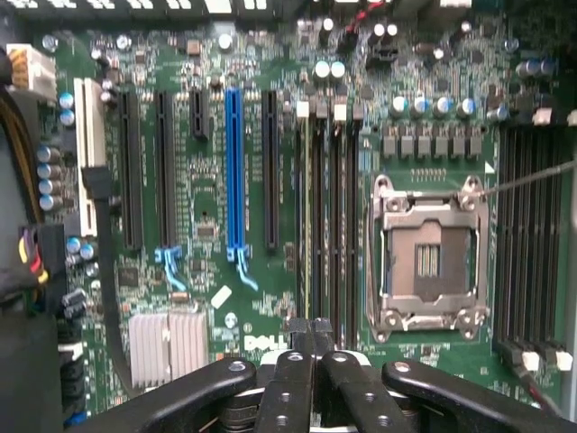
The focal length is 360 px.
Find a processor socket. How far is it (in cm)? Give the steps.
Position in the image: (431, 234)
Edge pixels: (426, 192), (426, 328)
Apparent span = 328 - 192 = 136 px
Physical span: about 8.4 cm
Depth = focal length * physical span / apparent span = 360 * 8.4 / 136 = 22.2 cm
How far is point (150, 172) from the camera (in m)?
0.21
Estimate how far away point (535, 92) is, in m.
0.22
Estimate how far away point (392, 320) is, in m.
0.22
